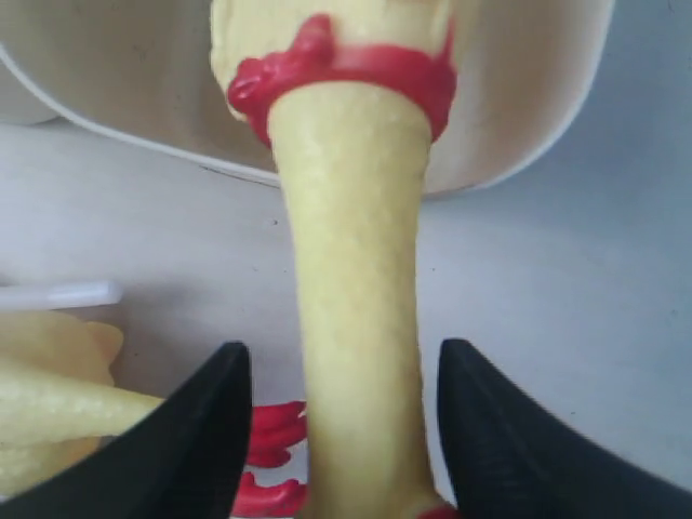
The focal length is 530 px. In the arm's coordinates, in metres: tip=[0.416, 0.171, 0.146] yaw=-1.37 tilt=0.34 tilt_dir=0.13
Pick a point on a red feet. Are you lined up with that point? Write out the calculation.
Red feet: pixel (279, 427)
Spot straight below the gripper: (341, 377)
Gap right in the image ≈ -0.019 m
Gap up in the image ≈ -0.038 m
Image right, in the arm's axes = (cos(yaw), sin(yaw)) = (cos(-1.37), sin(-1.37)) = (0.199, -0.980)
Image up, in the arm's axes = (-sin(yaw), cos(yaw)) = (0.980, 0.199)
Move = gap right · image right + gap up · image up = -0.019 · (0.199, -0.980) + (-0.038) · (0.980, 0.199) = (-0.041, 0.011) m
Goal = tip + move = (0.416, 0.171) + (-0.041, 0.011) = (0.375, 0.182) m
Length of the move = √((-0.041)² + 0.011²) = 0.042 m
Lined up (within 0.02 m)? 0.042 ≥ 0.02, so no
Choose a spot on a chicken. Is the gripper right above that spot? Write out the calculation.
Chicken: pixel (344, 85)
Spot straight below the gripper: (341, 377)
Gap right in the image ≈ -0.002 m
Gap up in the image ≈ 0.068 m
Image right, in the arm's axes = (cos(yaw), sin(yaw)) = (cos(-1.37), sin(-1.37)) = (0.199, -0.980)
Image up, in the arm's axes = (-sin(yaw), cos(yaw)) = (0.980, 0.199)
Move = gap right · image right + gap up · image up = -0.002 · (0.199, -0.980) + 0.068 · (0.980, 0.199) = (0.066, 0.015) m
Goal = tip + move = (0.416, 0.171) + (0.066, 0.015) = (0.482, 0.186) m
Length of the move = √(0.066² + 0.015²) = 0.068 m
Lined up (within 0.02 m)? 0.068 ≥ 0.02, so no
